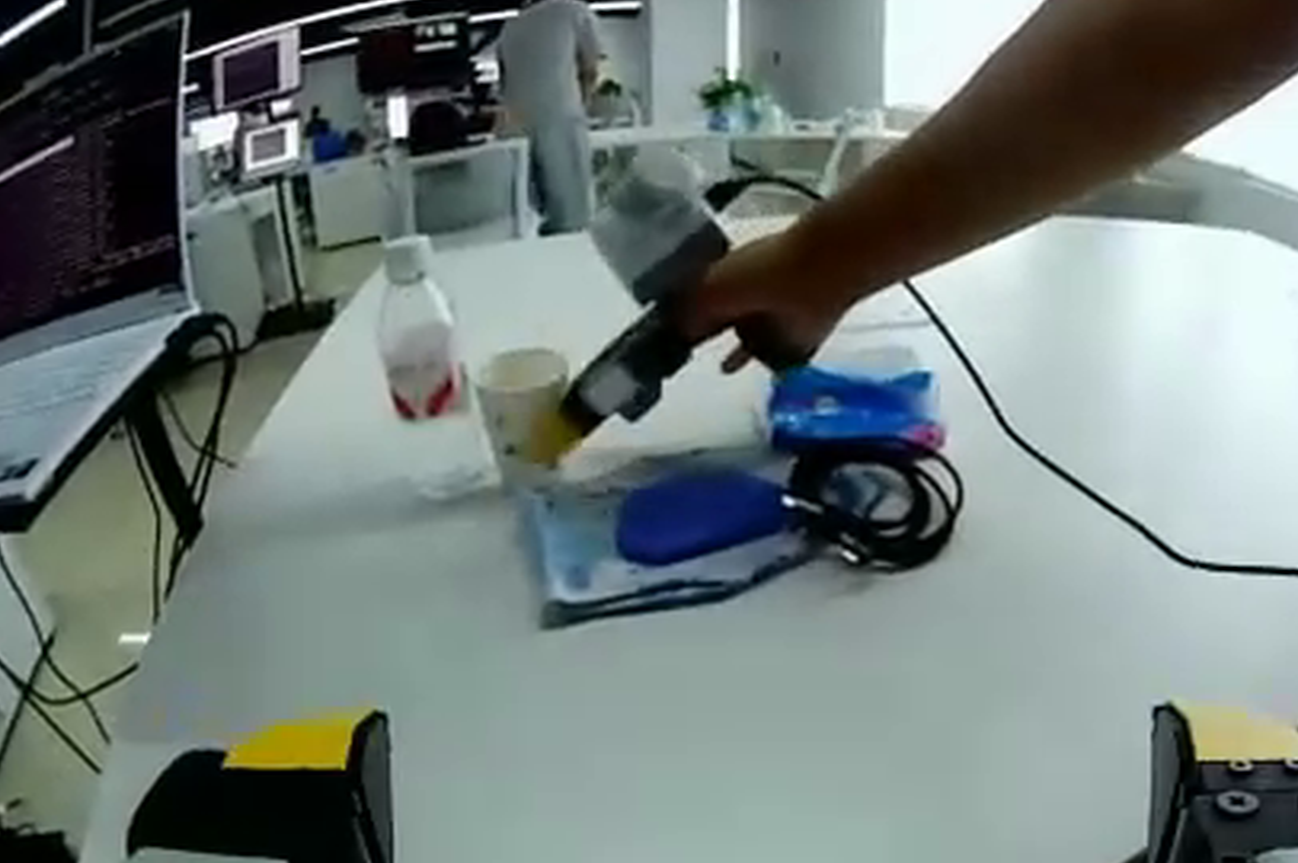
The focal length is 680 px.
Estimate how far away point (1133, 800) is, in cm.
23.1
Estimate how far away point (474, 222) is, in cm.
218.9
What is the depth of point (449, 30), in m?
2.691
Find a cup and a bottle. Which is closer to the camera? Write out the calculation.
Cup: pixel (525, 381), depth ~ 45.3 cm
Bottle: pixel (417, 324), depth ~ 38.1 cm
Depths: 38.1 < 45.3
Closer to the camera: bottle
